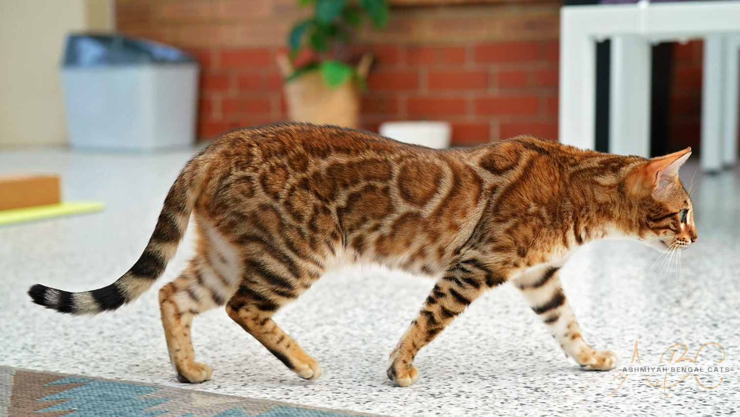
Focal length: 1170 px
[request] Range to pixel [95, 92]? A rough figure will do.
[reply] 11 feet
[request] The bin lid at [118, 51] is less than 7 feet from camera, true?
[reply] no
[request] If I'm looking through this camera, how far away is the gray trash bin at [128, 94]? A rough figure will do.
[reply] 11 feet
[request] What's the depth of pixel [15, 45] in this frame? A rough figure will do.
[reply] 12 feet
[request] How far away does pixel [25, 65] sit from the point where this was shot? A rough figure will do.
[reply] 12 feet
